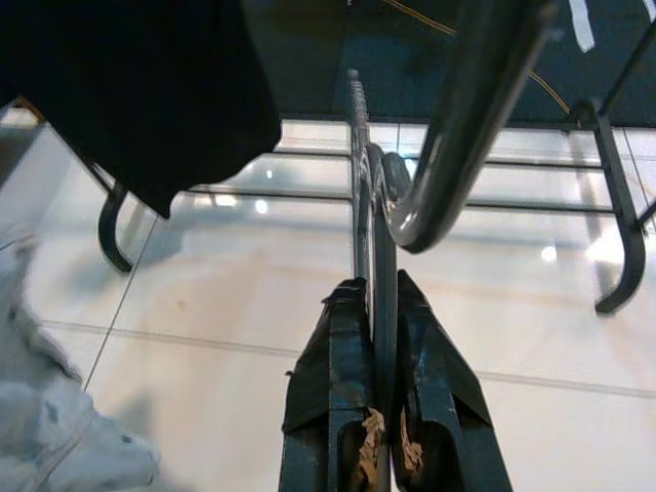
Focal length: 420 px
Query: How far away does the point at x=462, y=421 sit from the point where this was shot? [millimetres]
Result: 61
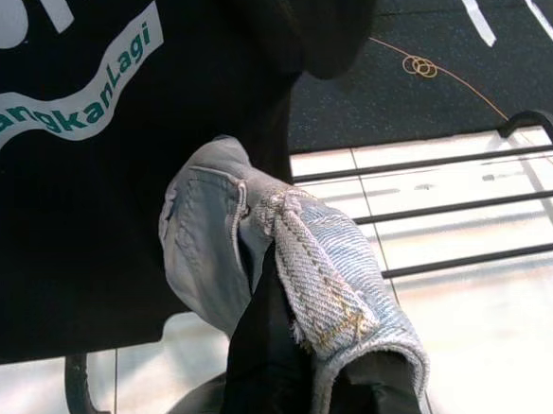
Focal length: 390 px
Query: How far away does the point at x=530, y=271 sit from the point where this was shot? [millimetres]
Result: 857
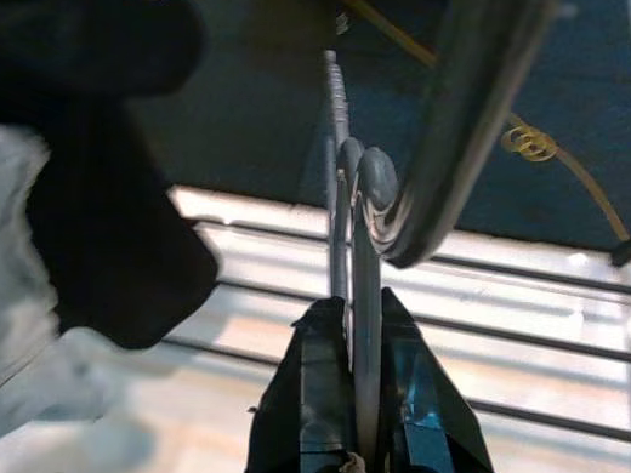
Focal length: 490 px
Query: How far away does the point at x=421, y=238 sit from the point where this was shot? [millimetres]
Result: 64
